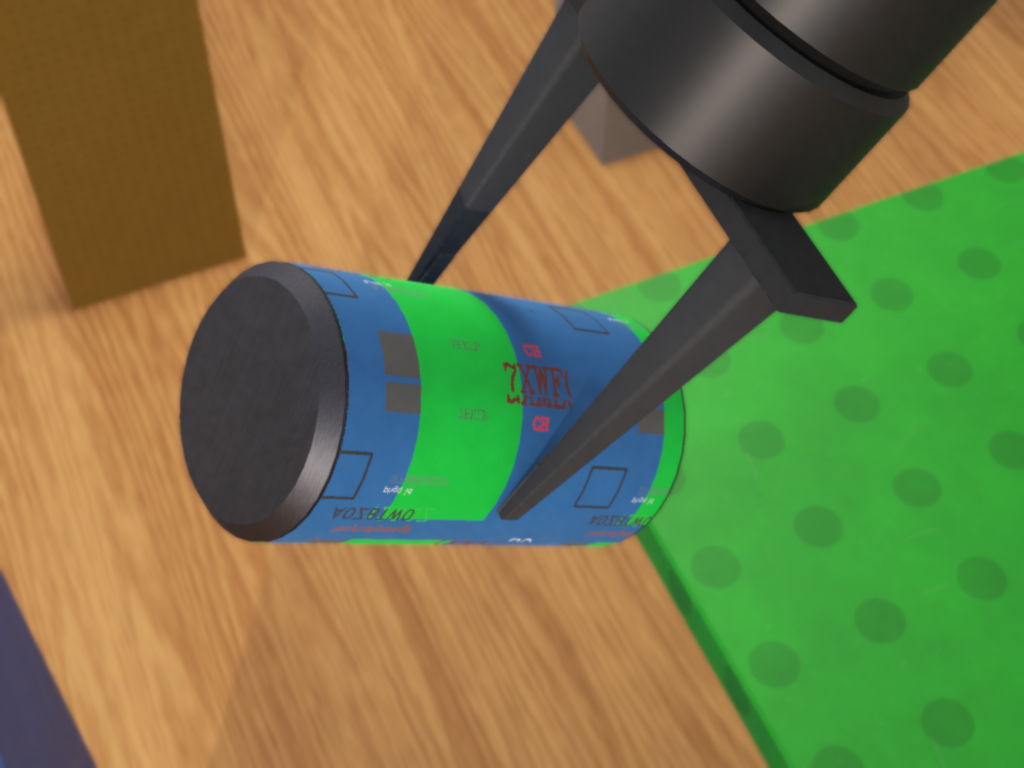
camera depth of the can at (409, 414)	36 centimetres
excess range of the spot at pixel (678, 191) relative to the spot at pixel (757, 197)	158 centimetres
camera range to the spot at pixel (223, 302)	38 centimetres
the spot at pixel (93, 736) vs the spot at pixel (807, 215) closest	the spot at pixel (93, 736)
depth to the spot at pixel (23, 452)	167 centimetres
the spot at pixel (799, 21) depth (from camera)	31 centimetres
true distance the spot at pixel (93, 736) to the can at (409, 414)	122 centimetres
